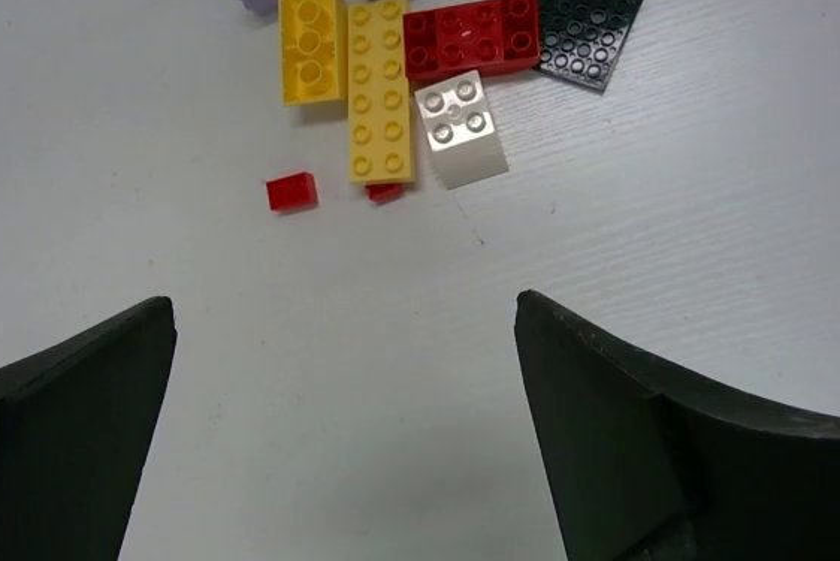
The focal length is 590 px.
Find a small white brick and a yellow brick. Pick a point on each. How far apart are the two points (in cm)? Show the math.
Small white brick: pixel (453, 106), depth ≈ 27.8 cm
Yellow brick: pixel (380, 114), depth ≈ 29.1 cm
Difference in the image plane ≈ 3.4 cm
Depth difference = 29.1 − 27.8 = 1.3 cm
Total distance = √(difference in the image plane² + depth difference²) = √(3.4² + 1.3²) = 3.6 cm
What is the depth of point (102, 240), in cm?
36.0
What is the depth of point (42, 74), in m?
0.381
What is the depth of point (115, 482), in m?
0.114
